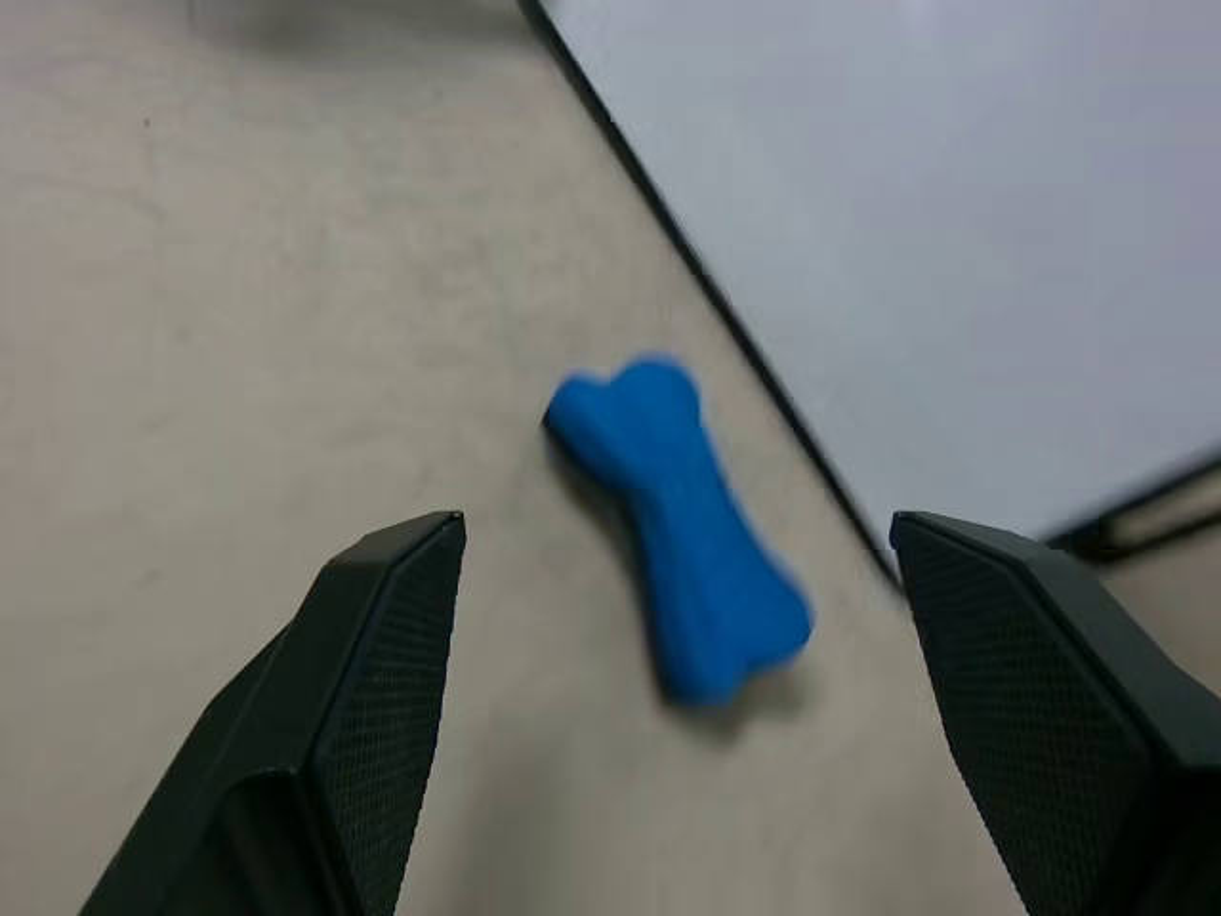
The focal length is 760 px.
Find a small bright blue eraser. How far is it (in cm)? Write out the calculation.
Pixel: (731, 619)
Endpoints: (614, 376), (750, 674)
Apparent size = √((750 − 614)² + (674 − 376)²) = 328 px
Actual size ≈ 9.0 cm
Depth = focal length × actual size ÷ apparent size = 760 × 9.0 ÷ 328 = 20.9 cm
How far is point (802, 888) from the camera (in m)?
0.177
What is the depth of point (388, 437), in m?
0.183
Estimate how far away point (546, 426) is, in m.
0.211
